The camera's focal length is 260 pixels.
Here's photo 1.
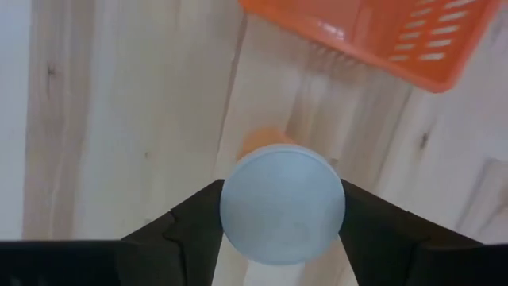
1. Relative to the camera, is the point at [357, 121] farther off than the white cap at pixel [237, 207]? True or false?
True
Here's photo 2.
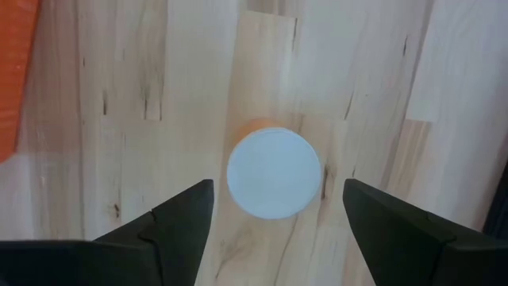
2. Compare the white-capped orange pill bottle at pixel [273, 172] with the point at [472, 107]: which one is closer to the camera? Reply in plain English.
Pretty sure it's the white-capped orange pill bottle at pixel [273, 172].
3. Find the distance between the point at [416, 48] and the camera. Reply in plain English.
It's 179 mm away.
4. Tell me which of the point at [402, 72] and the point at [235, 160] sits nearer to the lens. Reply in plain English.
The point at [235, 160] is closest.
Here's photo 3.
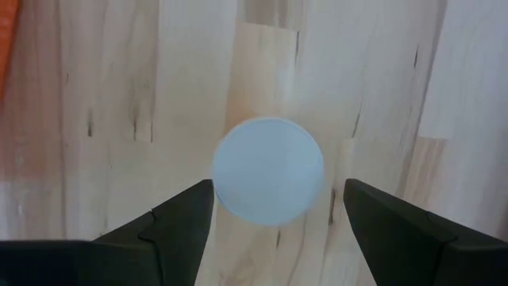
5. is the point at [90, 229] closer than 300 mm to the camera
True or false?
True
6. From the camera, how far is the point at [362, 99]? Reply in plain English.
About 168 mm.
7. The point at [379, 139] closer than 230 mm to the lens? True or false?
True
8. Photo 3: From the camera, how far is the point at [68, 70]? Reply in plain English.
148 mm.
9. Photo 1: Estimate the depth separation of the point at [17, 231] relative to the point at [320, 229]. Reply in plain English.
The point at [17, 231] sits 105 mm further back.
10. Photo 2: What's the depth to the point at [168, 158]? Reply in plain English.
Looks like 182 mm.
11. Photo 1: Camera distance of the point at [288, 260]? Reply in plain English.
Around 94 mm.
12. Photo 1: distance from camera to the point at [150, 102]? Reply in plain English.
Maybe 176 mm.
